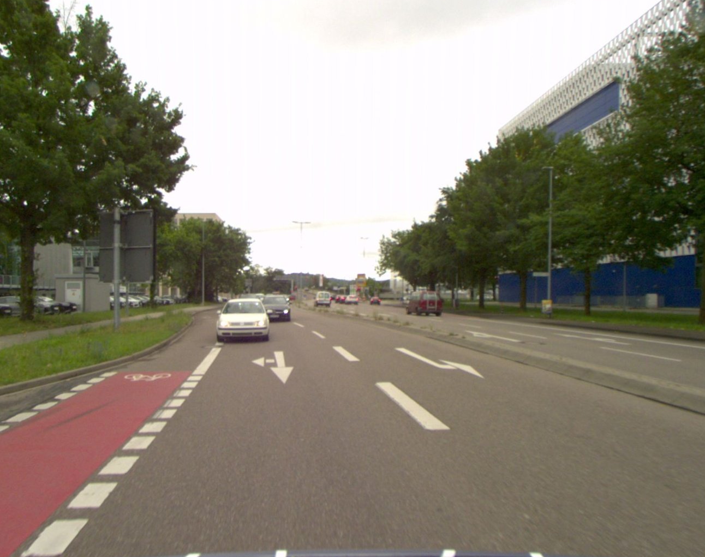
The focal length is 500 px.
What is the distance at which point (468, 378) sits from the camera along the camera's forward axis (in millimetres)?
9765

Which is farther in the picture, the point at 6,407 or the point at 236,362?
the point at 236,362

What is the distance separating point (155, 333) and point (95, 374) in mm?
8652

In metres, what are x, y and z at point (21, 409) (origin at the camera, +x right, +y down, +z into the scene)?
(-5.20, 2.04, 7.00)

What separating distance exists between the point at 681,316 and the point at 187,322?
31312 millimetres

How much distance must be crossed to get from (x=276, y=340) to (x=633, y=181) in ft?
74.5

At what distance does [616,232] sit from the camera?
33.3 metres

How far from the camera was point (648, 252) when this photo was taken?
106ft

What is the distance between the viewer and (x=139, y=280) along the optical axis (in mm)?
17790

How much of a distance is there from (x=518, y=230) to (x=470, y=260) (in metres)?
14.7

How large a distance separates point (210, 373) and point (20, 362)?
4.77 m

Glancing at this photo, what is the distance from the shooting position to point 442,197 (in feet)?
182

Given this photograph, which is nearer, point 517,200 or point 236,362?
point 236,362

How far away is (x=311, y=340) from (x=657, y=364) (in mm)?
9590

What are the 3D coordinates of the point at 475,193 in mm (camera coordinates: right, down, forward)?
(10219, -7349, 46091)

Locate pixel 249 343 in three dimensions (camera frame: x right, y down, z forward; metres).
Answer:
(-3.61, 2.22, 16.38)

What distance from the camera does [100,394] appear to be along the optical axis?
8.05 metres

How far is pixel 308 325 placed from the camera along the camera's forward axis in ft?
77.9

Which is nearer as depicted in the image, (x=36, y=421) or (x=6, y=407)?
(x=36, y=421)

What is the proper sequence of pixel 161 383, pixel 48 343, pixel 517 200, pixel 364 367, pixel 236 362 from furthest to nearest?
pixel 517 200
pixel 48 343
pixel 236 362
pixel 364 367
pixel 161 383

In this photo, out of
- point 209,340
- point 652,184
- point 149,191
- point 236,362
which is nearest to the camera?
point 236,362

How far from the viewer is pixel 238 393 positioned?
27.3ft

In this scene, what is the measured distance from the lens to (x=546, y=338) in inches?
765
